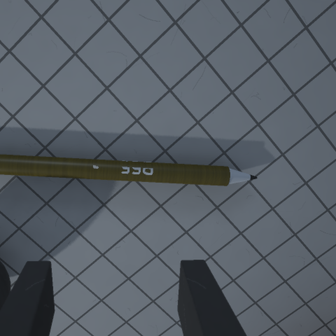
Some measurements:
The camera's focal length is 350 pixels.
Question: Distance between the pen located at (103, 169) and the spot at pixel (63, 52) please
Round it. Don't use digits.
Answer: Six centimetres.

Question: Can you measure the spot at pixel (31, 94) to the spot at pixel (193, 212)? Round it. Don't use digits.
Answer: Ten centimetres.

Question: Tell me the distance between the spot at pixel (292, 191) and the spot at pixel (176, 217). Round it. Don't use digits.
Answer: Six centimetres.

